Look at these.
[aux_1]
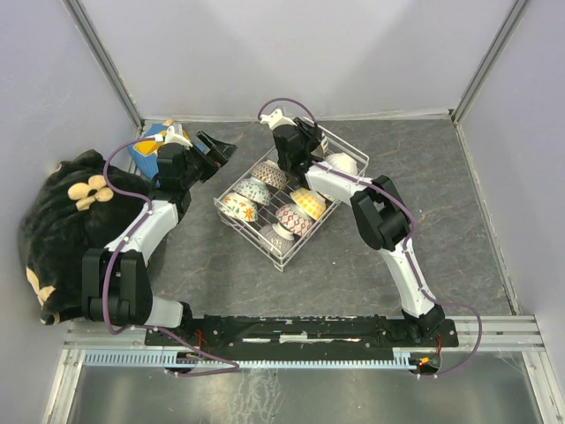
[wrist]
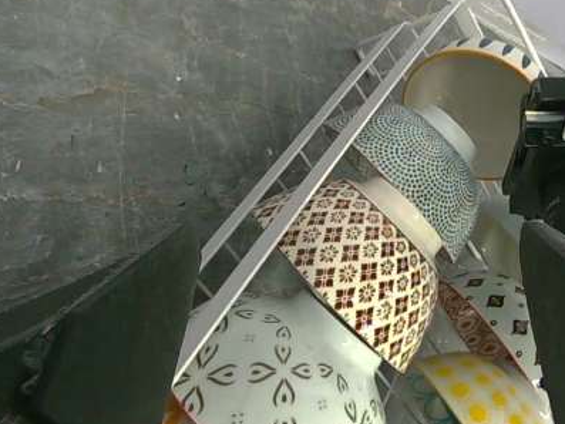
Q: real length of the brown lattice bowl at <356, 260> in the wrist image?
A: Approx. 0.081 meters.
